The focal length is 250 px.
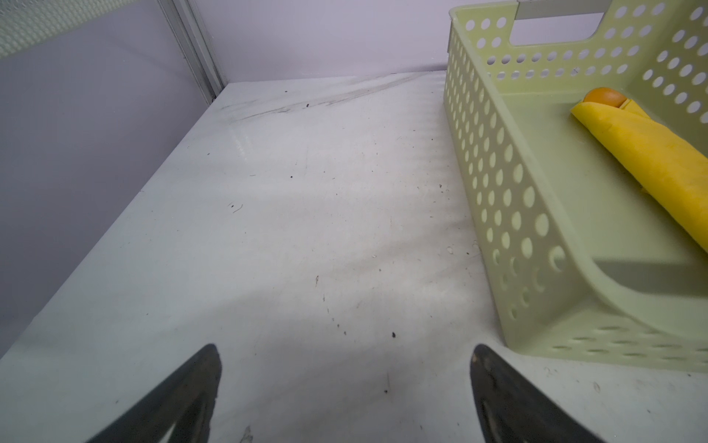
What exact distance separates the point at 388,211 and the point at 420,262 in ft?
0.160

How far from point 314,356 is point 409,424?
5.8cm

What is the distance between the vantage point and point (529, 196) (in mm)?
103

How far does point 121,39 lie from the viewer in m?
0.280

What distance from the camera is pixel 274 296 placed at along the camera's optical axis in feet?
0.562

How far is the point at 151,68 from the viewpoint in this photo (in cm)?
31.5

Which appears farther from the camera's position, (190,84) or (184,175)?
(190,84)

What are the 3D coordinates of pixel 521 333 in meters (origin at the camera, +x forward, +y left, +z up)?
(0.119, -0.084, -0.052)

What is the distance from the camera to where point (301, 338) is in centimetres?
15.2

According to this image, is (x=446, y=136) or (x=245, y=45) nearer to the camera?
(x=446, y=136)

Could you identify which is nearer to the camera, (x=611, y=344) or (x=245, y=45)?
(x=611, y=344)

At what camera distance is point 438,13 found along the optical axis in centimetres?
33.3

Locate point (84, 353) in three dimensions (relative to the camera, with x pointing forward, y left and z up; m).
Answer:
(0.161, 0.171, -0.082)

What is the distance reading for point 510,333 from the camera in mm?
130

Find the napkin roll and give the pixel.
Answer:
[643,161]

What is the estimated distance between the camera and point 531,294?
10.7 centimetres

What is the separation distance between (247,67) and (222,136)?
0.581 feet

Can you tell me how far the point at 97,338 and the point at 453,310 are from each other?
0.769 feet
